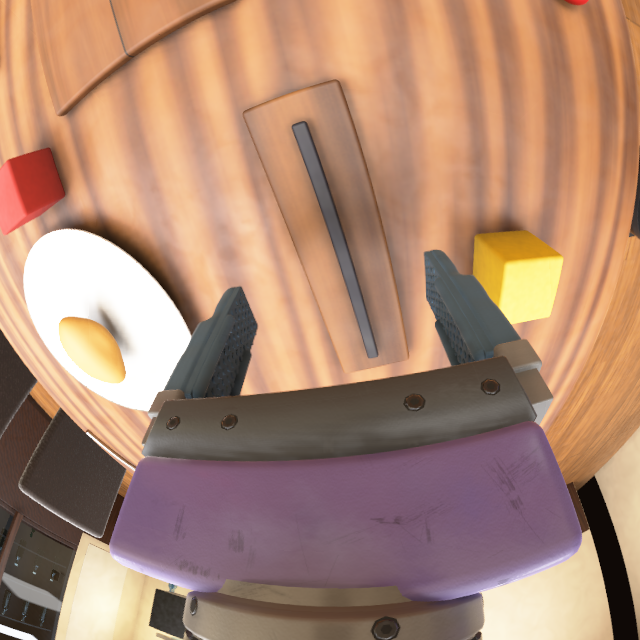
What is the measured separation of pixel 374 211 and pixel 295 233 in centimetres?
5.2

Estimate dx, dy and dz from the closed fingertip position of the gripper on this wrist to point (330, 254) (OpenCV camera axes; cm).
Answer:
(-0.1, -2.8, 3.9)

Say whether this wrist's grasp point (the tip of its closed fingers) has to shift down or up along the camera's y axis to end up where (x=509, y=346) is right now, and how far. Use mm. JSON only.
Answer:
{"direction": "down", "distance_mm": 23}

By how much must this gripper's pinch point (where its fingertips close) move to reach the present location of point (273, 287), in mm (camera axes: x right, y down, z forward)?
(-43, -9, 69)

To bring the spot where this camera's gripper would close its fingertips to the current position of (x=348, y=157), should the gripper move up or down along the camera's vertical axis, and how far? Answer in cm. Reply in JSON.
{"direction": "up", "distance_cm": 8.0}

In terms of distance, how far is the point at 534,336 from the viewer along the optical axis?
243 mm

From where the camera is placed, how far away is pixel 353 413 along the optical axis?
61 mm

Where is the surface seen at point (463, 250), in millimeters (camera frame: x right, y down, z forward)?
(106, -52, 197)

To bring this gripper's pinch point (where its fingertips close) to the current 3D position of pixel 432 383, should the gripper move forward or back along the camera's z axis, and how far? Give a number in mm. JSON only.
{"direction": "back", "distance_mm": 91}

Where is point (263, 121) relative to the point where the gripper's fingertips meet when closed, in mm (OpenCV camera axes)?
(-40, -99, -11)

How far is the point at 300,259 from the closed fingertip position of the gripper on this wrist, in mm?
54

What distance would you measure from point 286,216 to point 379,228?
0.195ft

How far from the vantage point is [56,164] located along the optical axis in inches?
5.96

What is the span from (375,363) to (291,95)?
0.693ft

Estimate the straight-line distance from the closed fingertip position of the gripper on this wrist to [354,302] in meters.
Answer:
0.054

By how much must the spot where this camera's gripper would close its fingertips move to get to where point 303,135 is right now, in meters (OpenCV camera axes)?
(-0.017, -0.086, -0.012)

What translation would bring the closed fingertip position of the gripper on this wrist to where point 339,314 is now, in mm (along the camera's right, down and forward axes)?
(7, 11, 67)

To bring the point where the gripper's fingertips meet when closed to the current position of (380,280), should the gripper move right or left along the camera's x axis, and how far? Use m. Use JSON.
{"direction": "right", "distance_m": 0.034}

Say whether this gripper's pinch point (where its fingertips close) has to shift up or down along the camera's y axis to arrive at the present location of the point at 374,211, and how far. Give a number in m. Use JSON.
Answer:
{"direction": "up", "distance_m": 0.052}

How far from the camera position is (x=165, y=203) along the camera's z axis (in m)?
0.181
